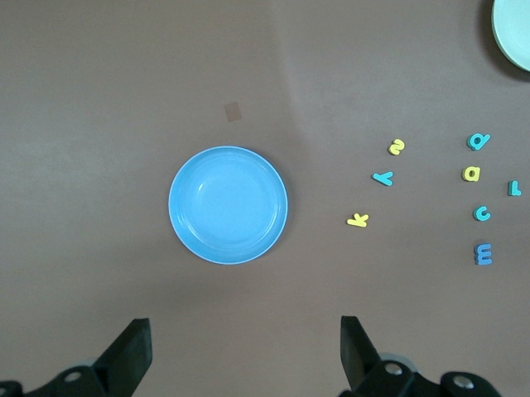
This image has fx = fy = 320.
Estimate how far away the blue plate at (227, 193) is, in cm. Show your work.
Real size ~ 19.8 cm
Opposite edges: (228, 146), (228, 264)
Size in pixels = 264 - 146 = 118 px
Depth = focal length * real size / size in pixels = 320 * 19.8 / 118 = 53.7 cm
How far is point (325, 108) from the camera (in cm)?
53.7
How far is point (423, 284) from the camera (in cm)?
56.9
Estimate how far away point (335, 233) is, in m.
0.560
